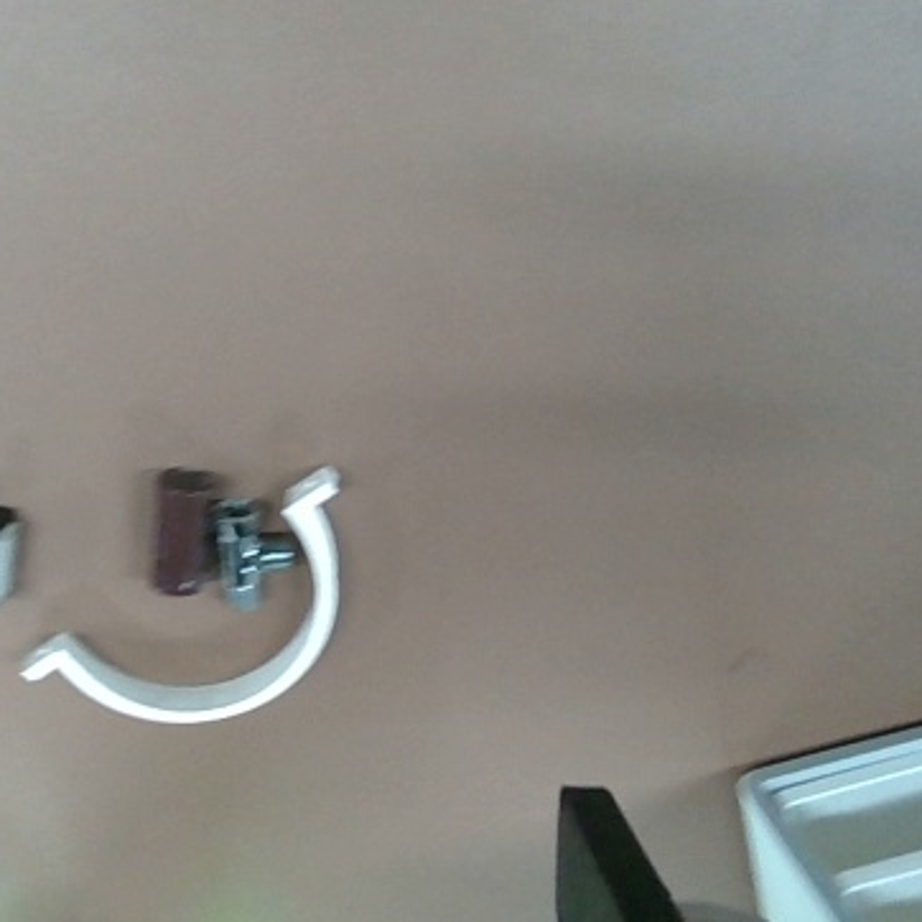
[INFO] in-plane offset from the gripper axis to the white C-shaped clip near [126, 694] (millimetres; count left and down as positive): [+102, +95]
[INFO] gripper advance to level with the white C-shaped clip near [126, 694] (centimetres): 37.3
